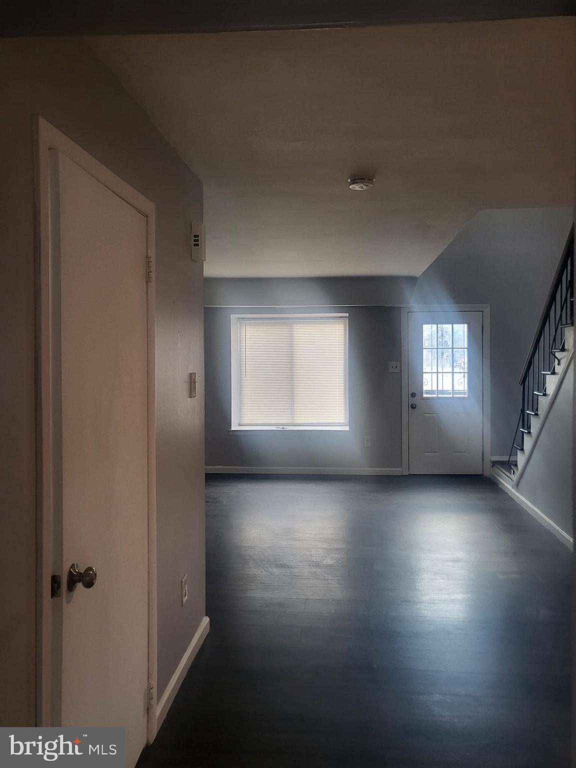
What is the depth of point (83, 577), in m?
1.519
